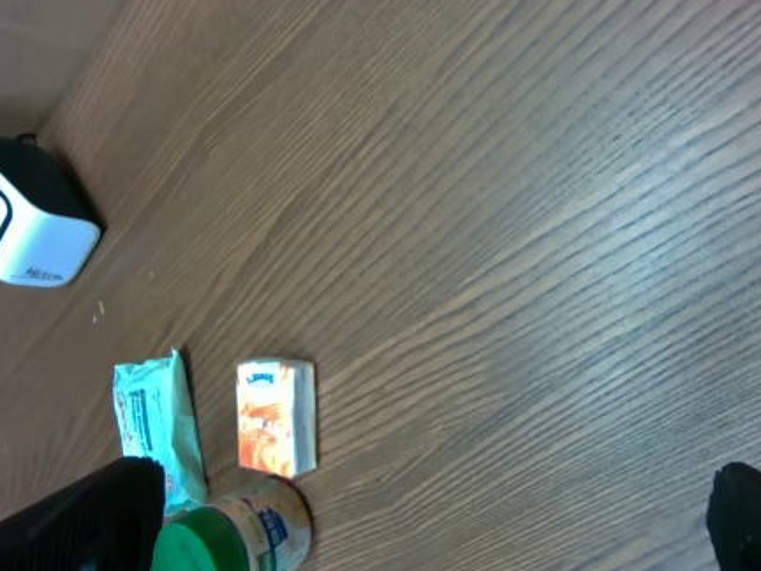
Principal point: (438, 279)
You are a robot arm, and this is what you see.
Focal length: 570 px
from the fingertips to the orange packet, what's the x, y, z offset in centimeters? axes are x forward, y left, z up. (28.7, 11.0, -3.2)
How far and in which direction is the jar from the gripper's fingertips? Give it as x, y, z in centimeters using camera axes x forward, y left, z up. (24.9, 12.3, -12.6)
